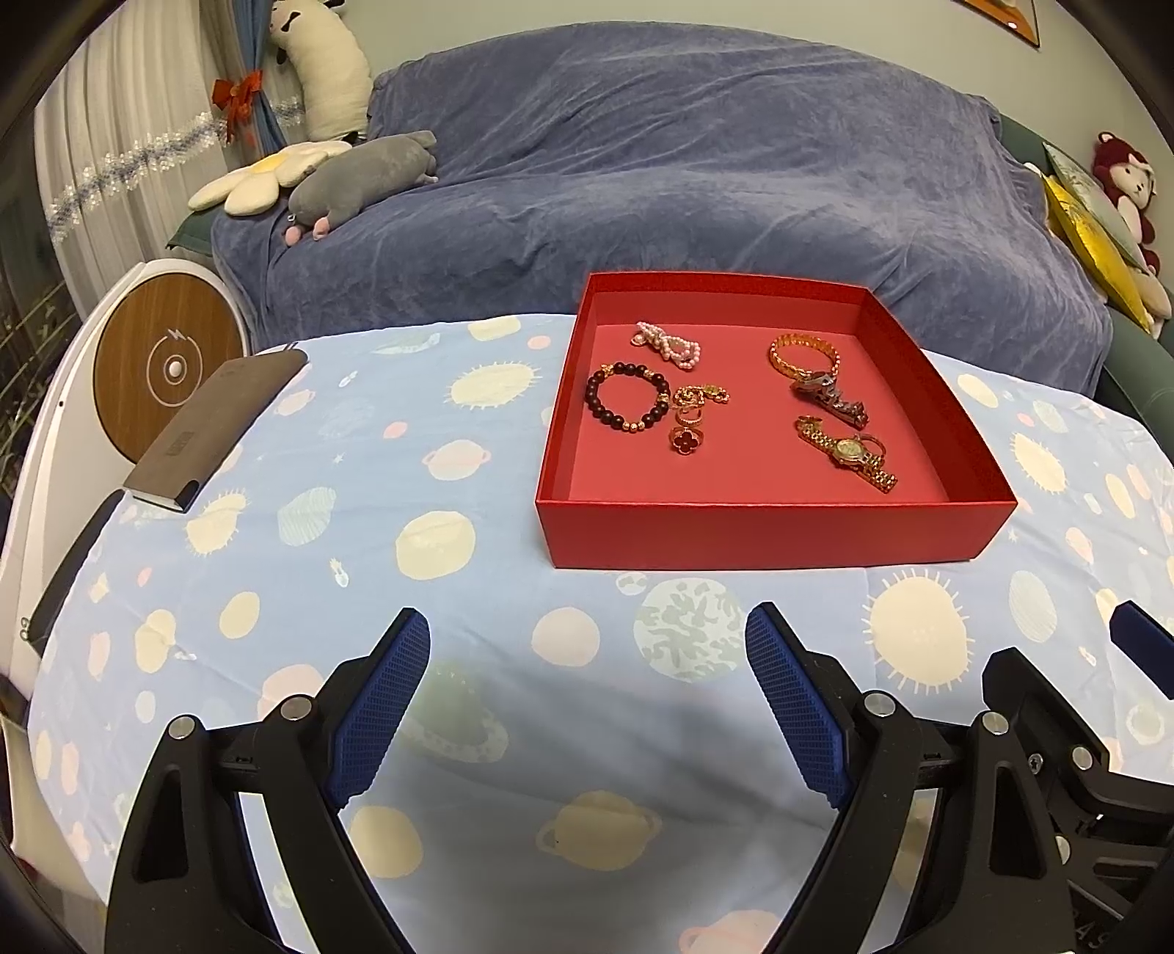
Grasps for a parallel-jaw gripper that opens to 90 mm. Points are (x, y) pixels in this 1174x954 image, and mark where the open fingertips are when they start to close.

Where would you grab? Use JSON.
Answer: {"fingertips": [[823, 476], [869, 440]]}

